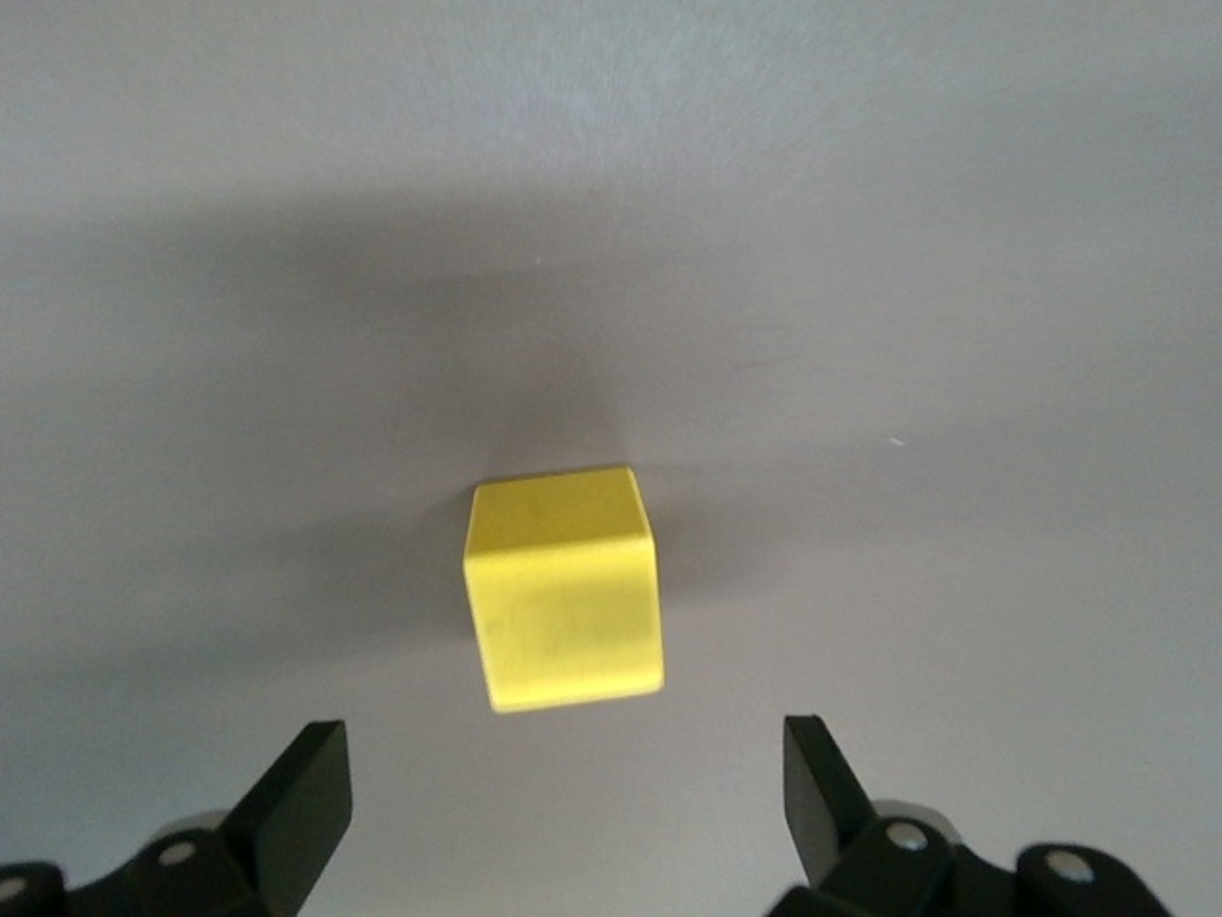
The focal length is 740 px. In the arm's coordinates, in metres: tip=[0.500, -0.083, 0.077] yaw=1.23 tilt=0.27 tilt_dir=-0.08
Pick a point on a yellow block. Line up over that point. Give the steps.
Yellow block: pixel (564, 589)
Where the gripper would land: (563, 643)
Error right in the picture: about 0.002 m
Error up in the picture: about 0.016 m
Picture right, in the arm's axes = (cos(yaw), sin(yaw)) = (cos(1.23), sin(1.23)) = (0.334, 0.942)
Picture up, in the arm's axes = (-sin(yaw), cos(yaw)) = (-0.942, 0.334)
Move = error right * picture right + error up * picture up = 0.002 * (0.334, 0.942) + 0.016 * (-0.942, 0.334) = (-0.014, 0.007) m
New position = tip + move = (0.500, -0.083) + (-0.014, 0.007) = (0.486, -0.076) m
Length of the move = sqrt((-0.014)^2 + 0.007^2) = 0.016 m
Already lined up (within 0.02 m)? 0.016 < 0.02, so yes
